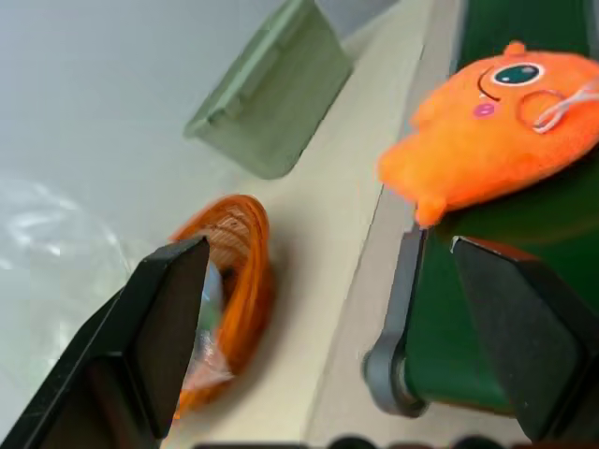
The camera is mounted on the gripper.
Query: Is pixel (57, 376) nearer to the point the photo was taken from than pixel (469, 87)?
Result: yes
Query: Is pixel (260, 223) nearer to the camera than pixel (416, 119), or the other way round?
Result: pixel (416, 119)
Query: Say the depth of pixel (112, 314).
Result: 6.5 cm
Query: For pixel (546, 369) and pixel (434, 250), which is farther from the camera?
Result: pixel (434, 250)
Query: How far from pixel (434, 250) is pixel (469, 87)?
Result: 9.0 cm
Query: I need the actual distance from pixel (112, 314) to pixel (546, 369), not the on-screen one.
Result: 8.0 cm
